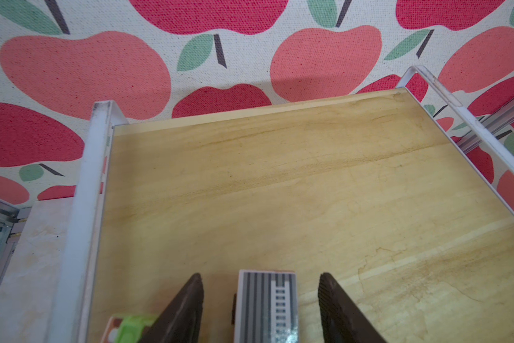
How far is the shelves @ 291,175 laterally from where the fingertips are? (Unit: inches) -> It comes to 0.9 in to the right.
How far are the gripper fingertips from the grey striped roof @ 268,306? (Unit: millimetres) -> About 15 mm from the grey striped roof @ 268,306.
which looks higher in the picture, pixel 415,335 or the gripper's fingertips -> The gripper's fingertips are higher in the picture.
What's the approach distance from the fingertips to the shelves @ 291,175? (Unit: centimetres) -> Something like 7.3 cm.
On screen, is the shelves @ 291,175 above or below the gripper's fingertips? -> In the shot, the shelves @ 291,175 is above the gripper's fingertips.
